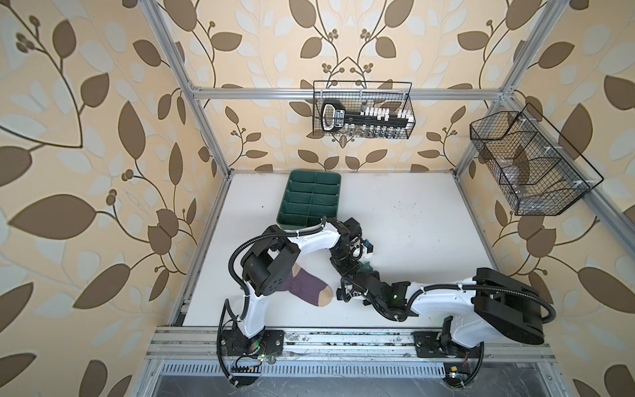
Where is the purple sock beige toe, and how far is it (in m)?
(308, 286), 0.860 m
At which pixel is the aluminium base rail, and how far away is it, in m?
(162, 343), 0.763 m
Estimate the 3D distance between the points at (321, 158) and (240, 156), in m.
0.401
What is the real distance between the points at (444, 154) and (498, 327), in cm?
89.1
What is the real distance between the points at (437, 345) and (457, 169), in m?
0.830
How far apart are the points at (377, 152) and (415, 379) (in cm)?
87.3
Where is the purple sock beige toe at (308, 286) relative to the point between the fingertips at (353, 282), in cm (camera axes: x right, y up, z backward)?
-16.1, -1.8, -0.3
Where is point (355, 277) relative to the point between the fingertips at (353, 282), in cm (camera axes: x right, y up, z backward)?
0.4, 2.2, 1.6
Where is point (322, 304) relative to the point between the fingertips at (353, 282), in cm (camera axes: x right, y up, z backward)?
-11.0, -6.6, 3.0
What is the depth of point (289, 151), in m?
1.161
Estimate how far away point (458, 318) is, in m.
0.634
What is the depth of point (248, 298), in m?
0.556
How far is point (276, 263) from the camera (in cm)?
50.8
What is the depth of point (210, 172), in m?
1.152
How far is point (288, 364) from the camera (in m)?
0.720
